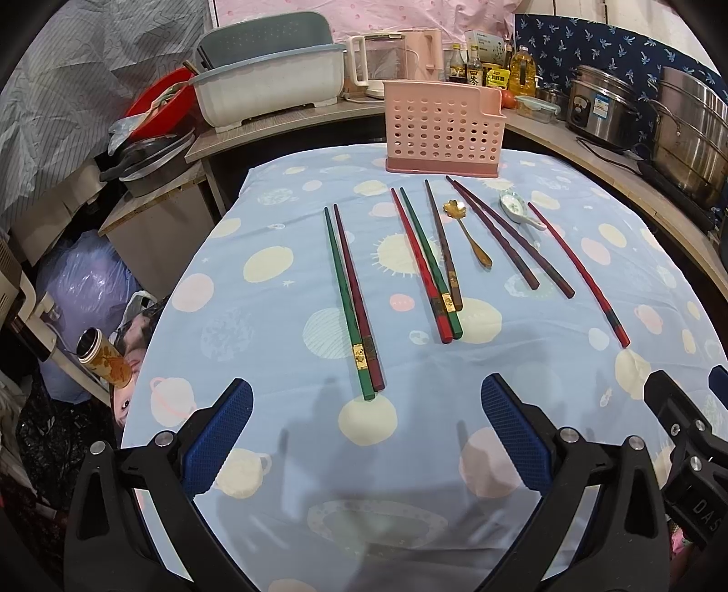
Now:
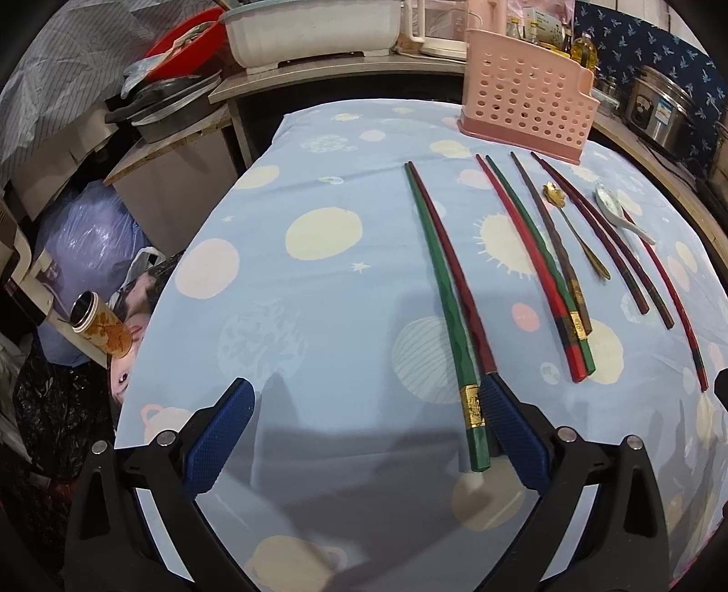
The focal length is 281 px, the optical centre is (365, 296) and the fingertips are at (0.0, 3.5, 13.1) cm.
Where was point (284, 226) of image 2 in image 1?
[243, 262]
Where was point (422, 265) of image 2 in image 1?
[330, 277]
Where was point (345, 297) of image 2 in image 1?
[278, 302]
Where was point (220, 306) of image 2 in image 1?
[201, 316]
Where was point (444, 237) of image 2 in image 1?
[347, 257]
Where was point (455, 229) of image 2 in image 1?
[358, 250]
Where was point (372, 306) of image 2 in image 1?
[295, 305]
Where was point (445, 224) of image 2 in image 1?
[351, 247]
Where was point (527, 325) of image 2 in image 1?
[402, 307]
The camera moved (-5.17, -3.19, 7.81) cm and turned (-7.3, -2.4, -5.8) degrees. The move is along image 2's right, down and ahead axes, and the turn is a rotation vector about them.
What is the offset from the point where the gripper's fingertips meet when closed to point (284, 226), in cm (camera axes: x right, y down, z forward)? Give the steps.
Match in image 1: (243, 262)
Lens distortion: too large to triangulate
Depth ≈ 19.1 cm
Right of the camera ≈ -5.8 cm
Down from the camera ≈ -5.0 cm
From the fingertips = (right, down, depth) - fingertips = (-5.8, -5.0, 19.1) - (0.0, 3.5, 13.1) = (-5.8, -8.5, 6.0) cm
Between the fingers? no
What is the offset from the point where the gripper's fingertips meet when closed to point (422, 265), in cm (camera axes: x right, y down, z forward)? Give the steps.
Match in image 1: (330, 277)
Lens distortion: small
Corrected for the turn = (330, 277) rotated by (7.3, 2.4, 5.8) degrees = (345, 238)
Shift in x = 345 - 422 = -77 px
Pixels from centre = 345 - 365 = -20 px
Depth = (focal length · move right - pixels from centre · move ahead) / shift = (281 · (-5.17) - (-20) · 7.81) / (-77) = (-1452.77 - (-156.2)) / (-77) = -1296.57 / (-77) = 16.8 cm
Right of the camera = (x - centre x) · depth / focal length = (422 - 365) · 16.8 / 281 = 3.4 cm
Down from the camera = (y - centre y) · depth / focal length = (265 - 296) · 16.8 / 281 = -1.9 cm
From the fingertips = (right, down, depth) - fingertips = (3.4, -1.9, 16.8) - (0.0, 3.5, 13.1) = (3.4, -5.4, 3.7) cm
Between the fingers? no
